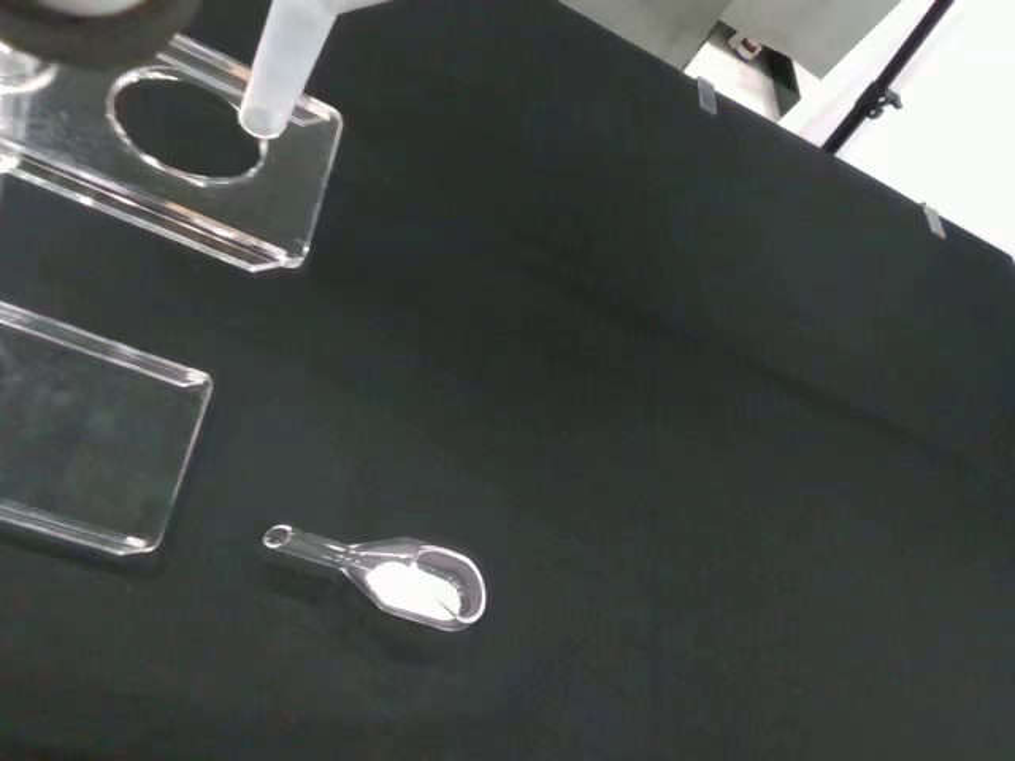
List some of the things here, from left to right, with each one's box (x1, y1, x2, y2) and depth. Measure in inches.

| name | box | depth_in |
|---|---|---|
| clear plastic tray | [0, 303, 213, 556] | 16.7 |
| clear acrylic stand | [0, 36, 343, 271] | 19.9 |
| clear glass scoop | [263, 525, 487, 631] | 17.7 |
| white powder | [365, 563, 462, 621] | 17.6 |

